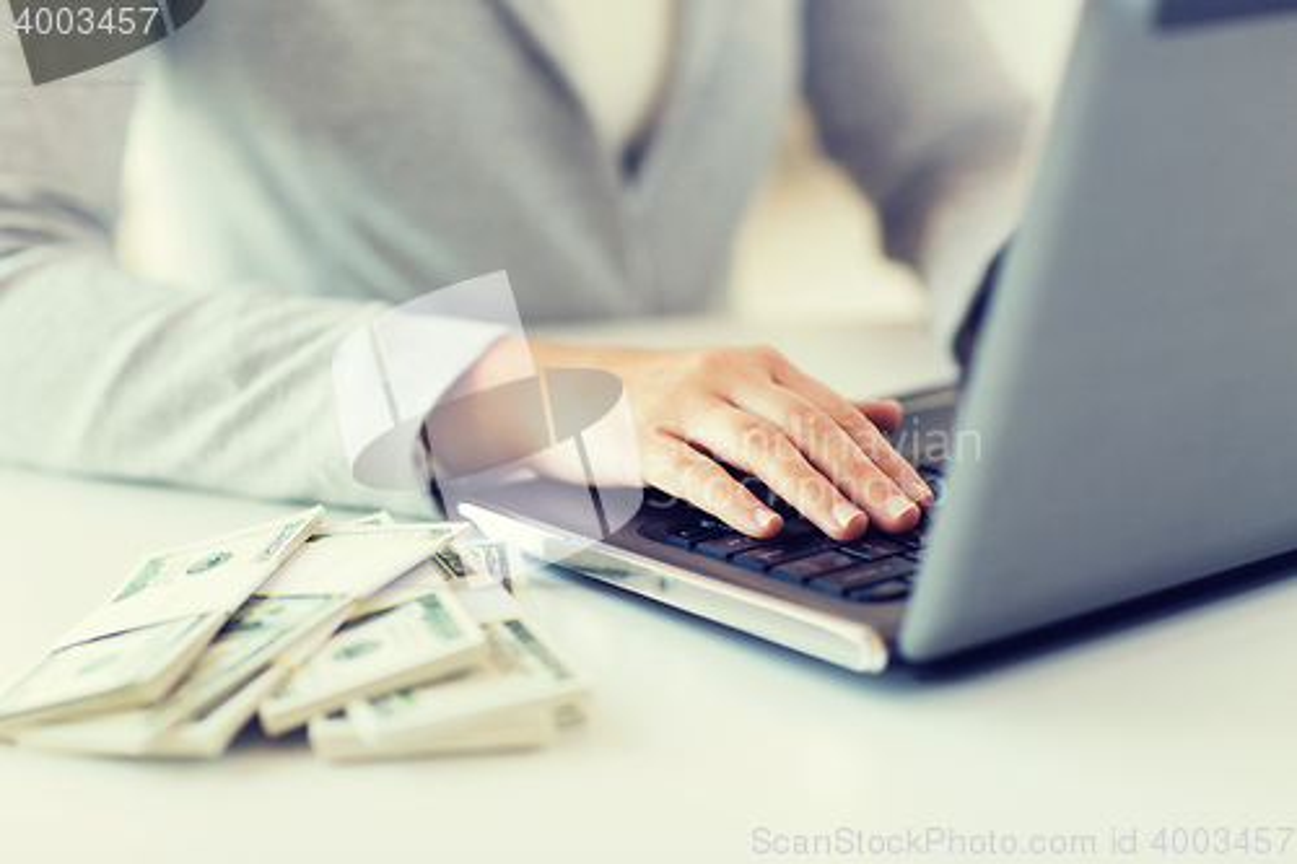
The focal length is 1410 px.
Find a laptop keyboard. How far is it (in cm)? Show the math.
Location: (805, 548)
Opposite edges: (642, 530), (919, 561)
Span in pixels = √((919 - 642)² + (561 - 530)²) = 279 px
Actual span ≈ 10.5 cm
Depth = focal length × actual span / span in pixels = 1410 × 10.5 / 279 = 53.1 cm
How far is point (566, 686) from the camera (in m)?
0.46
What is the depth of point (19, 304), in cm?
79.3
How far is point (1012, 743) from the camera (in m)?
0.46
